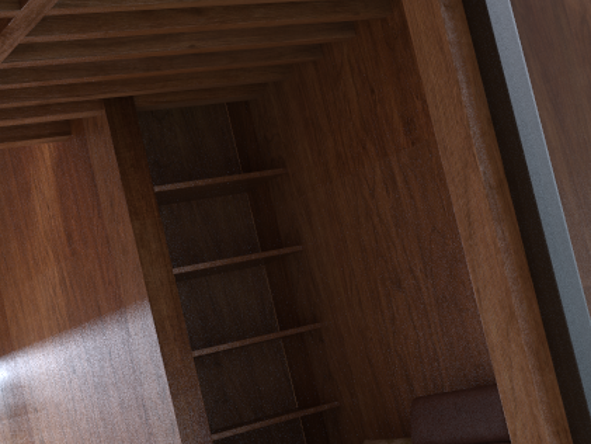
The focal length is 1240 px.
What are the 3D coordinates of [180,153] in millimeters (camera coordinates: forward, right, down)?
(6176, -566, -334)

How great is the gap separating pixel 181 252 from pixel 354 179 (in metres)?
1.05

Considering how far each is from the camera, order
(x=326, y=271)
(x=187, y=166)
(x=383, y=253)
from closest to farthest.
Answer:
(x=383, y=253) → (x=326, y=271) → (x=187, y=166)

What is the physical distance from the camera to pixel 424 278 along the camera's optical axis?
16.9 feet

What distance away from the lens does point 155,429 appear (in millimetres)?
5626

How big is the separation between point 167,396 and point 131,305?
0.47m

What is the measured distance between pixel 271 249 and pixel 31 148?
135 centimetres

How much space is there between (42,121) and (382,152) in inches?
59.3

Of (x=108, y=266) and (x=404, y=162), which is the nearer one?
(x=404, y=162)

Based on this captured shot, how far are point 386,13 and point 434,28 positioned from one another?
285cm

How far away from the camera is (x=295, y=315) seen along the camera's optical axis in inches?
240

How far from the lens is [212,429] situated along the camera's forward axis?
595 centimetres

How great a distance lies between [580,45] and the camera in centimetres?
207

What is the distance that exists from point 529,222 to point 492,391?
2.45 meters

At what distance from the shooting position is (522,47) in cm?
219

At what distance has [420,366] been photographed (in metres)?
5.27

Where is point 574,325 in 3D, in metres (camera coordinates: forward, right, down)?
(2.16, 0.49, 0.18)

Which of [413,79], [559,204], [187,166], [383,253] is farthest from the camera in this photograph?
[187,166]

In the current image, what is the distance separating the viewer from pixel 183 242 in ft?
20.0

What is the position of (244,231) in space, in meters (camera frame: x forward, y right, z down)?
(6.26, -0.25, 0.05)

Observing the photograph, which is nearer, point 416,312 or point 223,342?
point 416,312

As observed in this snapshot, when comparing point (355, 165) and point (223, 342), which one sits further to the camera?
point (223, 342)

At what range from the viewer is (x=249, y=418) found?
6058 mm
